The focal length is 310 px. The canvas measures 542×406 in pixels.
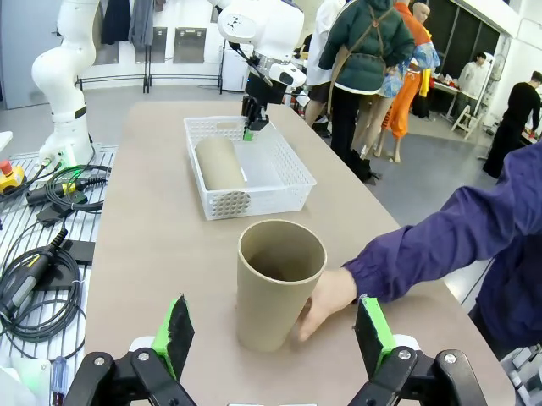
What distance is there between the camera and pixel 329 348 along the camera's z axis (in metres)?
0.379

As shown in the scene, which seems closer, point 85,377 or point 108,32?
point 85,377

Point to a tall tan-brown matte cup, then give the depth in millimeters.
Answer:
(275, 296), 273 millimeters

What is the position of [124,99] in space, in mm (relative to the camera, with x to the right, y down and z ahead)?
(-1744, -1342, 3173)

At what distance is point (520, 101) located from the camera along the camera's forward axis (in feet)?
8.383

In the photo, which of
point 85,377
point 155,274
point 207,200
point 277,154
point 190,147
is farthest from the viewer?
point 277,154

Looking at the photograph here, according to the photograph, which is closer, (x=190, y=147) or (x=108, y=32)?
(x=190, y=147)

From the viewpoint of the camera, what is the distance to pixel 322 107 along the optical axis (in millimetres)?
2383

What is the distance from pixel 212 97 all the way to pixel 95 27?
1796 mm

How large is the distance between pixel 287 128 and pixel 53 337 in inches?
32.97

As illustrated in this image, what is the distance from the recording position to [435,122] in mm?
4439

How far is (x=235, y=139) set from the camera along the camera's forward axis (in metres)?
0.788

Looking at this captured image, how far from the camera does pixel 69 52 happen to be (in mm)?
626

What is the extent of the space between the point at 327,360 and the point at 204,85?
13.475 feet

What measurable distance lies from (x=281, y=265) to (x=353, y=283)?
0.107m

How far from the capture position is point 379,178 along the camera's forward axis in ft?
8.352

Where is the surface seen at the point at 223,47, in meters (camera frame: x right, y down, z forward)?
(-0.644, -2.158, 3.583)

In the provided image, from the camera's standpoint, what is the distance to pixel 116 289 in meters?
0.392
